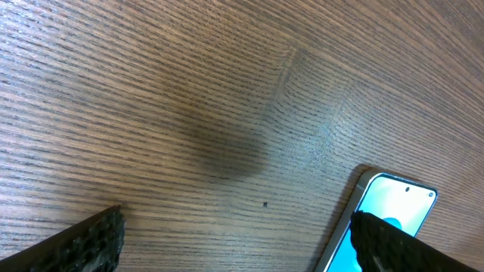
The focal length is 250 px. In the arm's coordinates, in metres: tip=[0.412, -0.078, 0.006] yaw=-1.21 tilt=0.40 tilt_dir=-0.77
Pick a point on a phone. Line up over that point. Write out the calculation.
Phone: pixel (389, 196)
Going straight down, the gripper lands at: (224, 197)
Gap right in the image ~ 0.101 m
Gap up in the image ~ -0.015 m
Image right, in the arm's axes = (cos(yaw), sin(yaw)) = (cos(-1.21), sin(-1.21)) = (0.353, -0.936)
Image up, in the arm's axes = (-sin(yaw), cos(yaw)) = (0.936, 0.353)
Move = gap right * image right + gap up * image up = 0.101 * (0.353, -0.936) + (-0.015) * (0.936, 0.353) = (0.022, -0.100) m
New position = tip + move = (0.412, -0.078) + (0.022, -0.100) = (0.434, -0.178) m
Distance to move = sqrt(0.022**2 + (-0.100)**2) = 0.102 m
Already lined up (within 0.02 m)? 0.102 >= 0.02, so no
